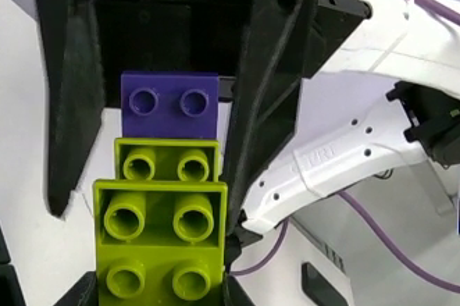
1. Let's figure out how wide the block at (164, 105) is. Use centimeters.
1.9 cm
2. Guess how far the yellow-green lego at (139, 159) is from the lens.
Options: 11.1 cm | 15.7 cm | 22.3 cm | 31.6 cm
15.7 cm
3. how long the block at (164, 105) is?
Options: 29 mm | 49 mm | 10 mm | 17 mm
29 mm
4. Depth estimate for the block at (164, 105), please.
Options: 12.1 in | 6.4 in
6.4 in
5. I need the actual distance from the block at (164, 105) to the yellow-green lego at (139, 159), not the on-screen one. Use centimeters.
1.9 cm
